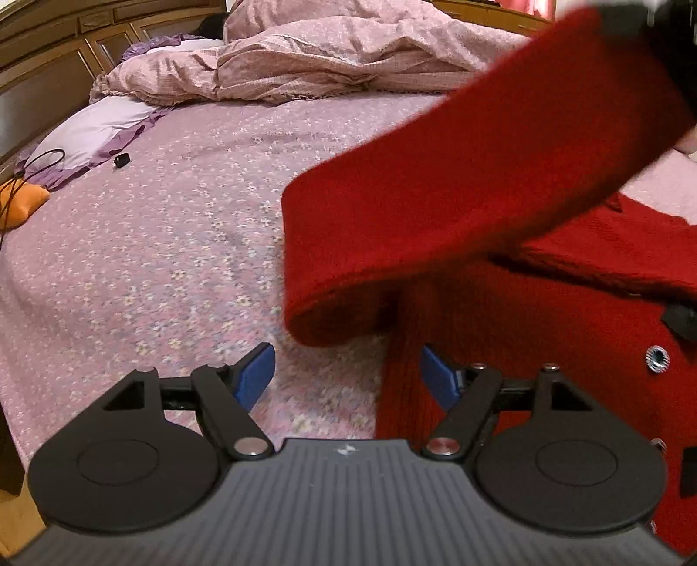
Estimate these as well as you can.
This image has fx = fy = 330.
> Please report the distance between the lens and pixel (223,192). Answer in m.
0.339 metres.
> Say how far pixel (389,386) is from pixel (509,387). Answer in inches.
3.8 inches.
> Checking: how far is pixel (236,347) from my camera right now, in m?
0.196 metres.
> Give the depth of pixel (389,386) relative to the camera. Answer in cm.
17.6 centimetres.
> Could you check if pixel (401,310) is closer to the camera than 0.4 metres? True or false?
True.
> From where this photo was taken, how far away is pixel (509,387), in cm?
8.8 centimetres.
